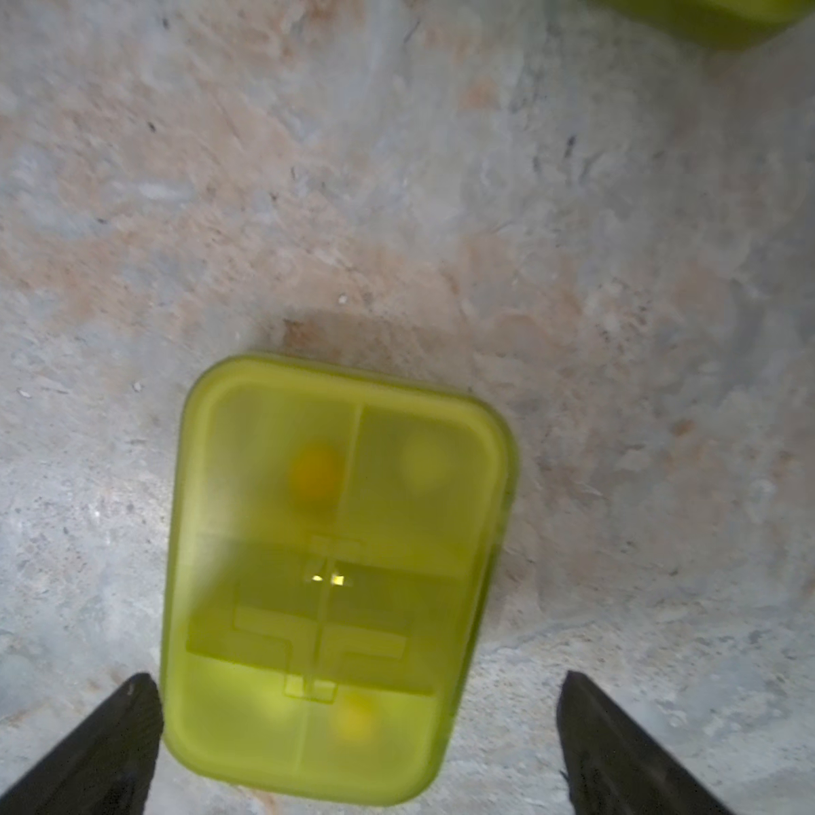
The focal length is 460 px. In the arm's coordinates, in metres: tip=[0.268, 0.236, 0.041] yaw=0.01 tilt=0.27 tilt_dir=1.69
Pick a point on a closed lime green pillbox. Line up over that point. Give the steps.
Closed lime green pillbox: pixel (333, 578)
Where the gripper would land: (354, 664)
Gap right in the picture: about -0.005 m
Gap up in the picture: about 0.020 m
Picture right, in the arm's axes = (cos(yaw), sin(yaw)) = (cos(0.01), sin(0.01)) = (1.000, 0.010)
Picture up, in the arm's axes = (-sin(yaw), cos(yaw)) = (-0.010, 1.000)
Move = gap right * picture right + gap up * picture up = -0.005 * (1.000, 0.010) + 0.020 * (-0.010, 1.000) = (-0.005, 0.020) m
Target = tip + move = (0.268, 0.236) + (-0.005, 0.020) = (0.263, 0.256) m
Distance to move = sqrt((-0.005)^2 + 0.020^2) = 0.021 m
Lined up before the move (within 0.02 m)? 0.021 >= 0.02, so no
